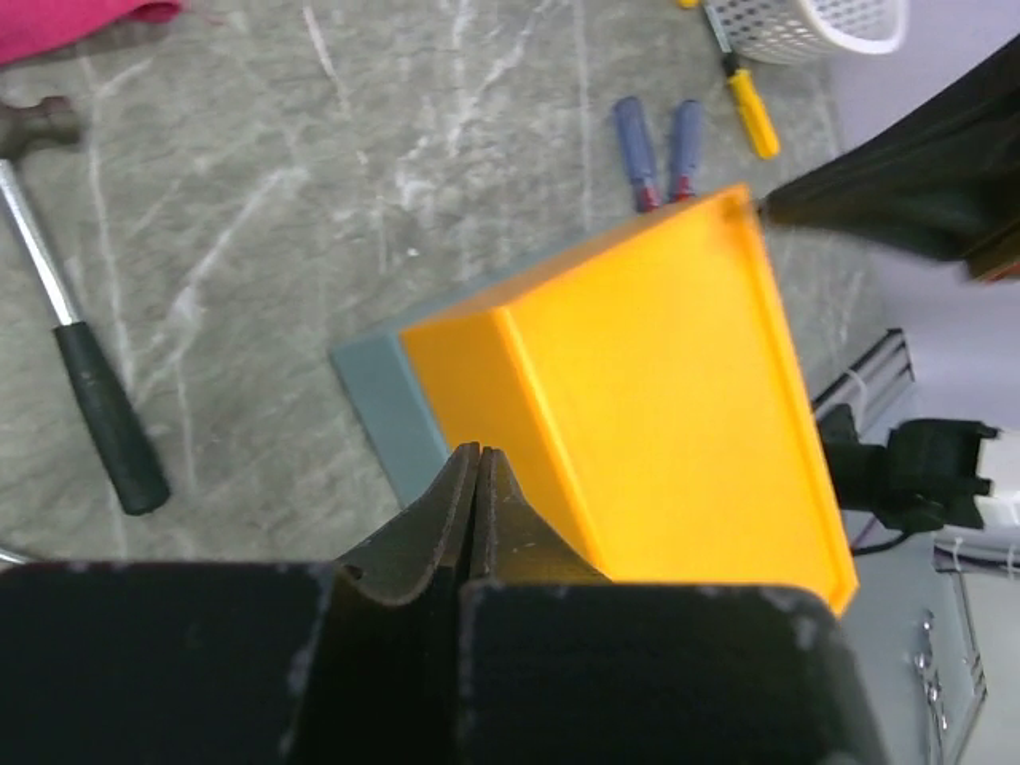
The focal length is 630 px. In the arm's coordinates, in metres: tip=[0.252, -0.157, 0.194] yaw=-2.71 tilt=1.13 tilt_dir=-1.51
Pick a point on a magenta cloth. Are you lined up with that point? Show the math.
Magenta cloth: at (40, 31)
Going straight down, the gripper lands at: (258, 457)
Gap right in the picture ~ -0.097 m
Gap up in the picture ~ 0.160 m
Picture right, in the arm's axes = (cos(yaw), sin(yaw)) = (cos(-2.71), sin(-2.71)) = (-0.908, -0.418)
Picture up, in the arm's axes = (-sin(yaw), cos(yaw)) = (0.418, -0.908)
Move = gap right * picture right + gap up * picture up = -0.097 * (-0.908, -0.418) + 0.160 * (0.418, -0.908) = (0.155, -0.105) m
New position = tip + move = (0.252, -0.157) + (0.155, -0.105) = (0.407, -0.262) m
Distance to move = sqrt(0.155**2 + (-0.105)**2) = 0.187 m
Lined up (within 0.02 m)? 0.187 >= 0.02, so no
